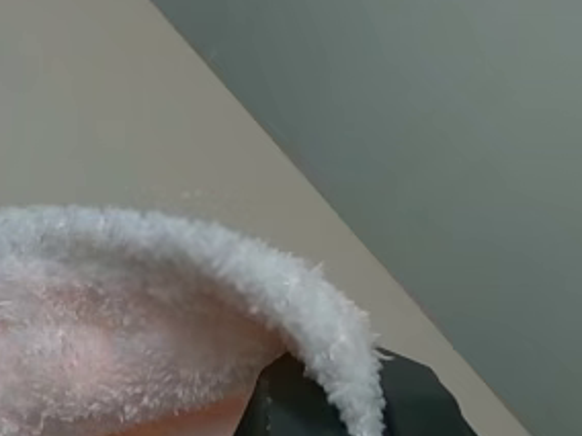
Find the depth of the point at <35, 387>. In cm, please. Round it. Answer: 9
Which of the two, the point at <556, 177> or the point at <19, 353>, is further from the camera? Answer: point at <556, 177>
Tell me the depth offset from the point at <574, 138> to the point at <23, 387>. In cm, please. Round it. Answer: -57
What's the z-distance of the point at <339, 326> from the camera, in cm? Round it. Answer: 8
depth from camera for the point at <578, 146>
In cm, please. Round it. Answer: 66
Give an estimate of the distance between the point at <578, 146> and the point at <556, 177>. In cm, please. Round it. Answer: 3
